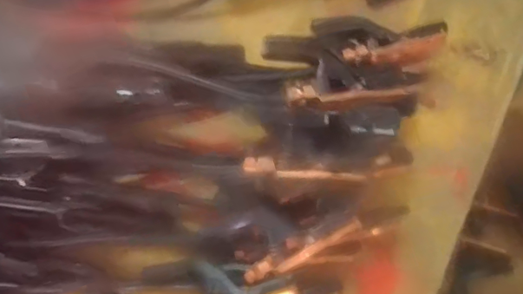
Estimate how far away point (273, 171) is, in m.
0.375
